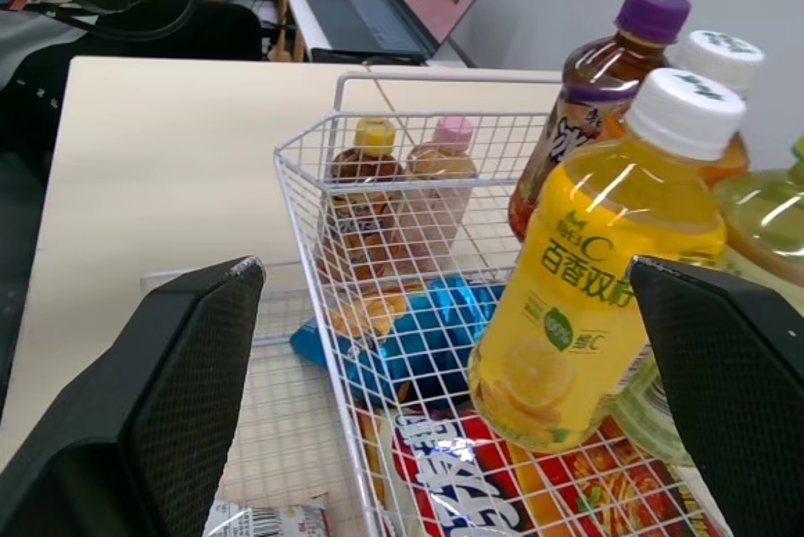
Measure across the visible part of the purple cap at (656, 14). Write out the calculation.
Real size ≈ 2.9 cm
Edges: (626, 0), (681, 26)
Size in pixels = √((681 - 626)² + (26 - 0)²) = 61 px
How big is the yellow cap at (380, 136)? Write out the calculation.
Real size ≈ 3.0 cm
Edges: (355, 136), (395, 136)
Size in pixels = 395 - 355 = 40 px
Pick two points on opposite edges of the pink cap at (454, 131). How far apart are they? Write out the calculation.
Real size ≈ 2.8 cm
Edges: (437, 126), (471, 137)
Size in pixels = √((471 - 437)² + (137 - 126)²) = 36 px
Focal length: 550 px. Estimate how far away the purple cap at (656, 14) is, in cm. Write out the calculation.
Distance = focal length · real size / size in pixels = 550 · 2.9 / 61 = 26.1 cm
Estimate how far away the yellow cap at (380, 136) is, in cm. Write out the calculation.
Distance = focal length · real size / size in pixels = 550 · 3.0 / 40 = 41.2 cm
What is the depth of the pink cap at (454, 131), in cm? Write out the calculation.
Distance = focal length · real size / size in pixels = 550 · 2.8 / 36 = 42.8 cm
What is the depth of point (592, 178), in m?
0.173
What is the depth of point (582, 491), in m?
0.285
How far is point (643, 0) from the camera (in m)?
0.248
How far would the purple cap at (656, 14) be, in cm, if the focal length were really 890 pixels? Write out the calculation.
Distance = focal length · real size / size in pixels = 890 · 2.9 / 61 = 42.3 cm
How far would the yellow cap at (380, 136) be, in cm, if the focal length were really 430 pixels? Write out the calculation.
Distance = focal length · real size / size in pixels = 430 · 3.0 / 40 = 32.2 cm
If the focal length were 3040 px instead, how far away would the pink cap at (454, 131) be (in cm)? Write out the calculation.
Distance = focal length · real size / size in pixels = 3040 · 2.8 / 36 = 236.4 cm
